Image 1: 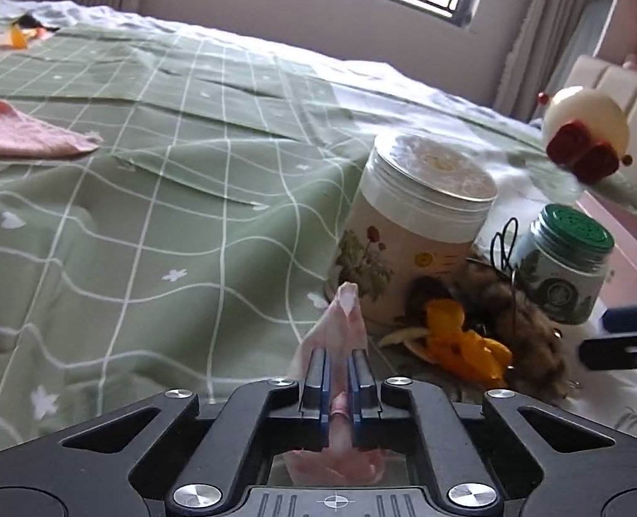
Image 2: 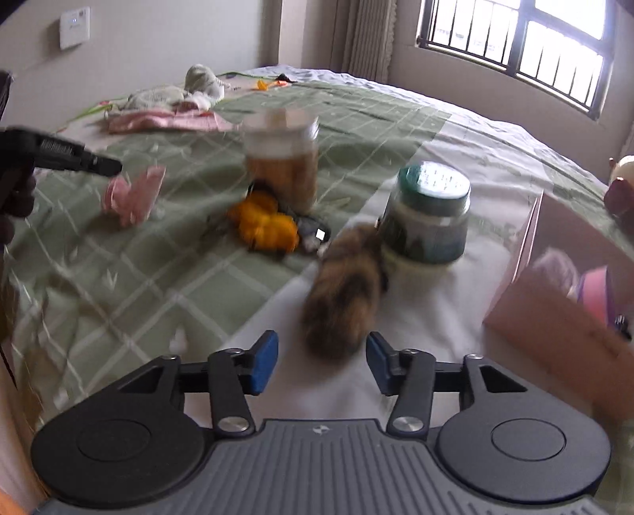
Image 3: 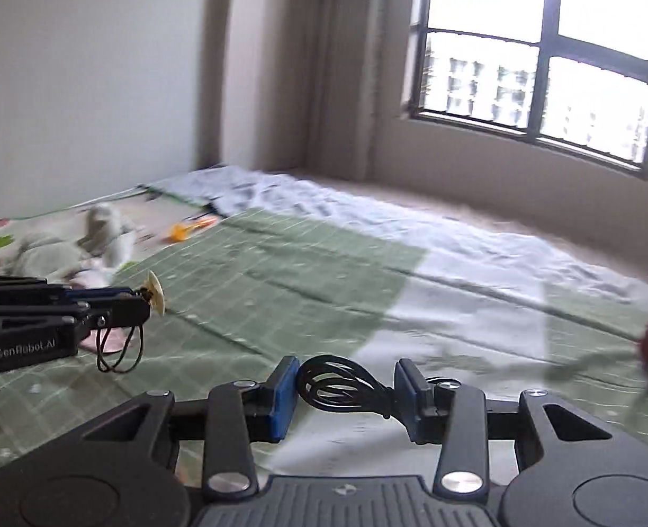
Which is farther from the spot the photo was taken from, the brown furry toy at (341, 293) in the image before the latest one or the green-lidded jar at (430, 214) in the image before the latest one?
The green-lidded jar.

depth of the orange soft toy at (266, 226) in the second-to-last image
Roughly 9.7 in.

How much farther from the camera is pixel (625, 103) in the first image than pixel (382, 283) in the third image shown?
10.9 in.

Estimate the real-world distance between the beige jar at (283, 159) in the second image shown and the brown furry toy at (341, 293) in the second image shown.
Roughly 5.6 in.

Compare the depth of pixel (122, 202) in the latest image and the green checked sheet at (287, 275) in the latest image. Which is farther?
Pixel (122, 202) in the latest image.

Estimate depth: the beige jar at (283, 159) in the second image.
Roughly 9.9 in.

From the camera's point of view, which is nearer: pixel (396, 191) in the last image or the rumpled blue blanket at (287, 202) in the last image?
The rumpled blue blanket at (287, 202) in the last image.

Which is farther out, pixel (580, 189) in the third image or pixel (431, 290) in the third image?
Pixel (580, 189) in the third image.

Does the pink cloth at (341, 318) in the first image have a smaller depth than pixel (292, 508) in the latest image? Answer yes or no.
No.

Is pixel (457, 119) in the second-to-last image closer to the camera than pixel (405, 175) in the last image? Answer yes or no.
Yes.

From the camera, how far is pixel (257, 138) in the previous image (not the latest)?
Roughly 9.5 in.

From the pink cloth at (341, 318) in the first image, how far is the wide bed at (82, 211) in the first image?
Roughly 7.4 in.

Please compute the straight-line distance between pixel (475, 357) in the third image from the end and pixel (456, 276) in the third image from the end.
Roughly 2.1 in.

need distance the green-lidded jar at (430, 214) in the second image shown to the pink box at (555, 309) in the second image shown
Roughly 5.0 in.

